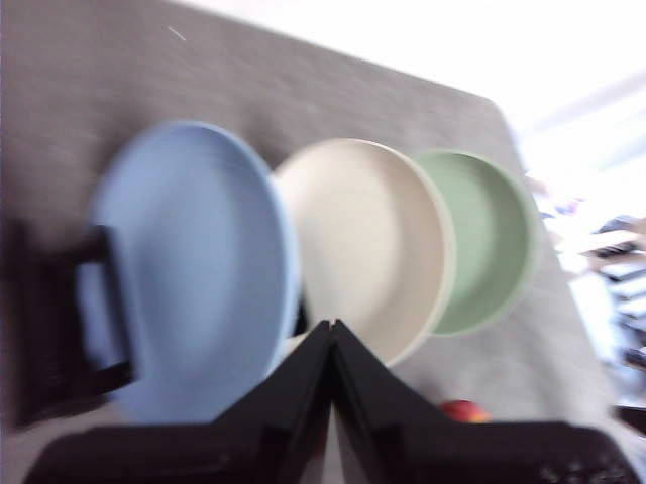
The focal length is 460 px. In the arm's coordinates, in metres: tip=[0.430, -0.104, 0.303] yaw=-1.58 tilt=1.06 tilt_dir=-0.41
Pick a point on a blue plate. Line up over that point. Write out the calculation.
Blue plate: pixel (193, 266)
Spot straight below the gripper: (93, 468)
Offset right in the picture ~ 0.011 m
Offset up in the picture ~ 0.115 m
Picture right, in the arm's axes = (cos(yaw), sin(yaw)) = (cos(-1.58), sin(-1.58)) = (-0.009, -1.000)
Picture up, in the arm's axes = (-sin(yaw), cos(yaw)) = (1.000, -0.009)
Move = offset right * picture right + offset up * picture up = 0.011 * (-0.009, -1.000) + 0.115 * (1.000, -0.009) = (0.115, -0.012) m
Target = tip + move = (0.430, -0.104) + (0.115, -0.012) = (0.545, -0.116) m
Length of the move = sqrt(0.115**2 + (-0.012)**2) = 0.116 m
Lined up to begin with (within 0.02 m)? 0.116 >= 0.02, so no
